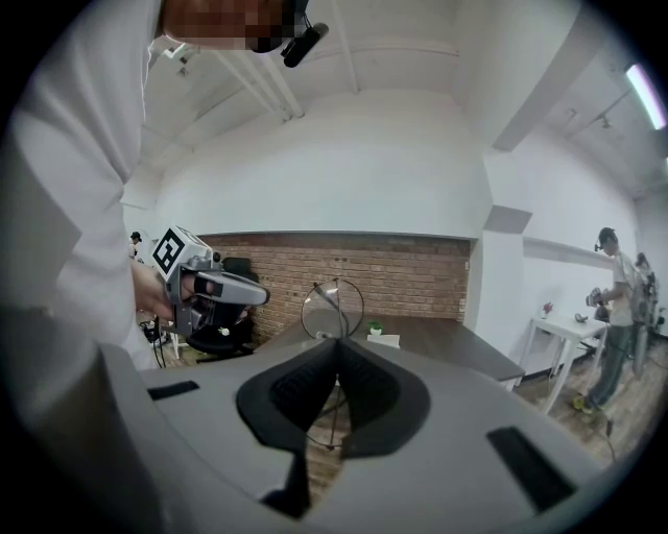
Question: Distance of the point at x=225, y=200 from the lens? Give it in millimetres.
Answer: 1580

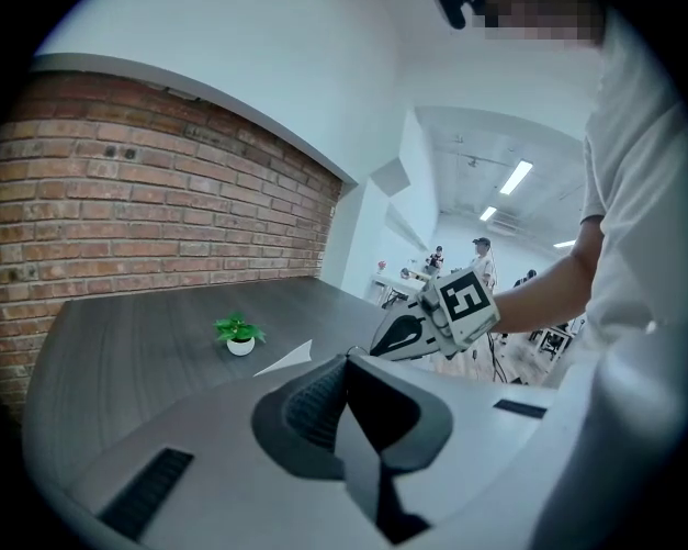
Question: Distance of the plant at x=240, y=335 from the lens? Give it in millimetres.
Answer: 305

